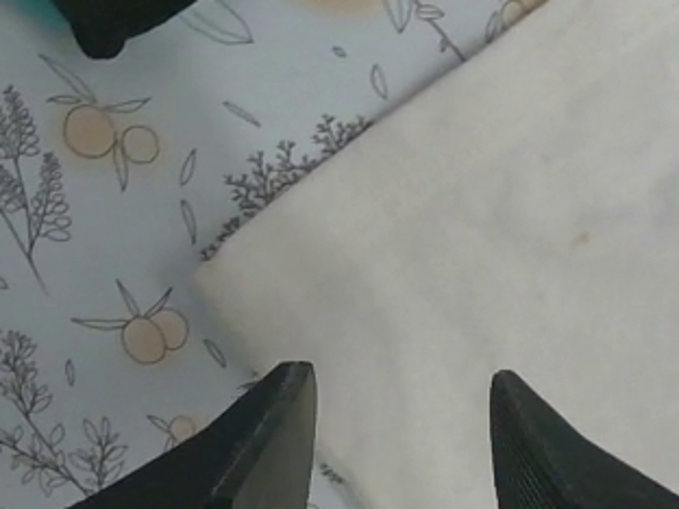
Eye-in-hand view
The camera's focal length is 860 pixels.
Input: What is the distance between the spot at pixel column 632, row 366 and the spot at pixel column 131, row 166, measured point to point?
(a) 13 cm
(b) 23 cm
Output: (a) 13 cm
Input: Could you check if the spot at pixel column 344, row 329 is closer to the camera than 50 cm?
(a) Yes
(b) No
Output: (a) Yes
Input: Find the depth of the spot at pixel column 632, row 366.
(a) 10 cm
(b) 21 cm
Output: (b) 21 cm
Input: Camera-to-spot at pixel column 573, row 75 range?
(a) 42 cm
(b) 20 cm
(c) 87 cm
(d) 181 cm
Output: (b) 20 cm
Input: Work out how far the spot at pixel column 279, row 294 is from the camera's viewpoint.
(a) 5 cm
(b) 39 cm
(c) 10 cm
(d) 20 cm
Output: (d) 20 cm
Input: Estimate how far from the lens the spot at pixel column 340, row 266 is.
(a) 82 cm
(b) 20 cm
(c) 40 cm
Output: (b) 20 cm
